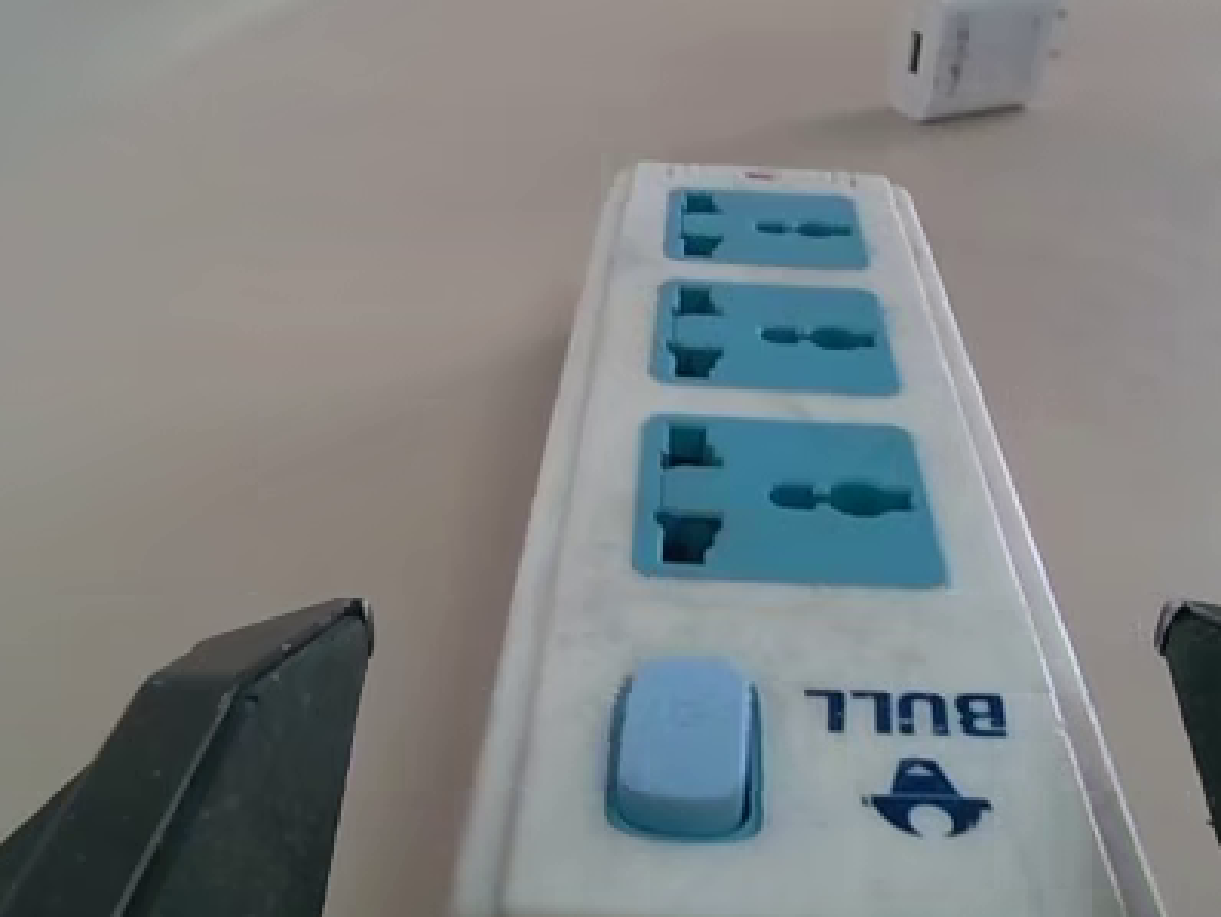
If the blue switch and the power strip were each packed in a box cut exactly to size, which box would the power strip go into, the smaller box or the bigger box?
The bigger box.
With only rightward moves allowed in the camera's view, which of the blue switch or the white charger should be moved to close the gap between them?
The blue switch.
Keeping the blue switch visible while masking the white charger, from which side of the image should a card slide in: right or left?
Right.
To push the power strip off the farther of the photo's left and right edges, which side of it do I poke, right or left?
Right.
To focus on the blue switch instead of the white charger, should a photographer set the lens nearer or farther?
Nearer.
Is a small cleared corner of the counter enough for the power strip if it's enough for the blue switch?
No.
